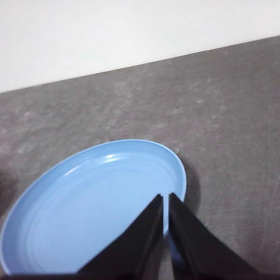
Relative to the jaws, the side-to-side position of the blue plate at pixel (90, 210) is 8 centimetres to the left.
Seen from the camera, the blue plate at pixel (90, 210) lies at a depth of 30 centimetres.
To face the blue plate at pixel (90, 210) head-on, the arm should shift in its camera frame down.
